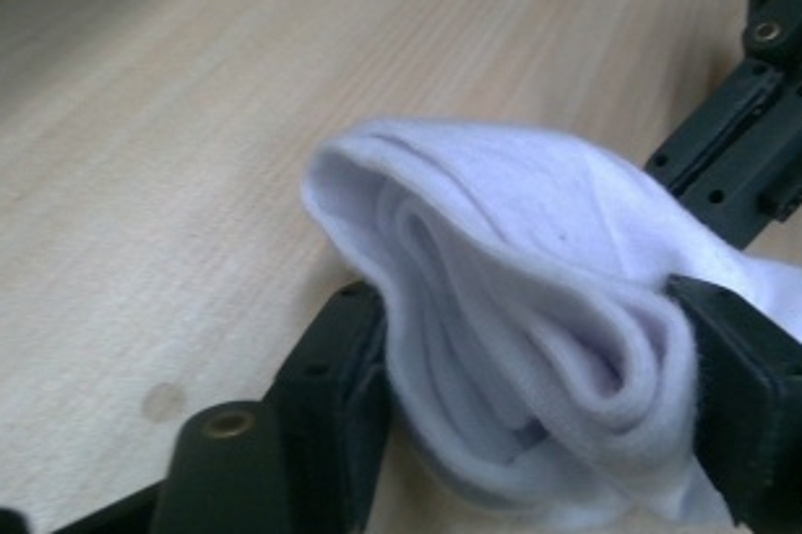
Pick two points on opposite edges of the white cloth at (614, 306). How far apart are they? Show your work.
Physical size ≈ 6.8 cm
Endpoints: (524, 129), (721, 514)
Size in the image = √((721 − 524)² + (514 − 129)²) = 432 px
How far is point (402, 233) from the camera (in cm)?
8.9
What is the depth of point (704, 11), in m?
0.215
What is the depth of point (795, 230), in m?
0.181
